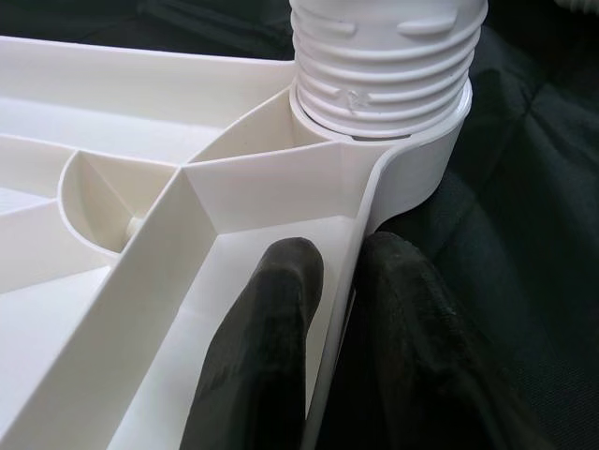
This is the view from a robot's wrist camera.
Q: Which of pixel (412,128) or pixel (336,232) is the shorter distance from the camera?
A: pixel (412,128)
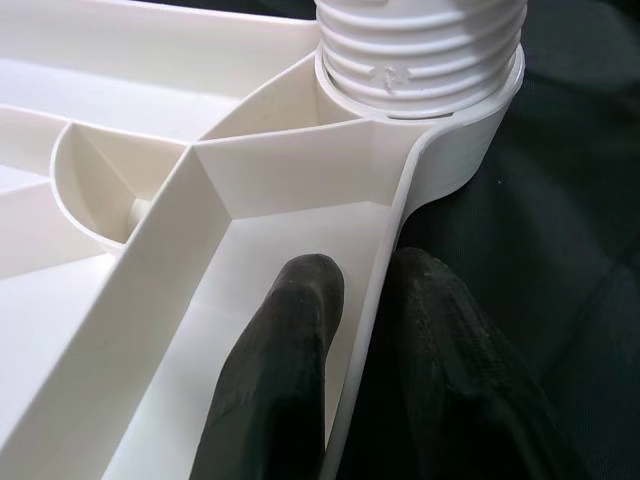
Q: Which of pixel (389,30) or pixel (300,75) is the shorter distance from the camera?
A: pixel (389,30)
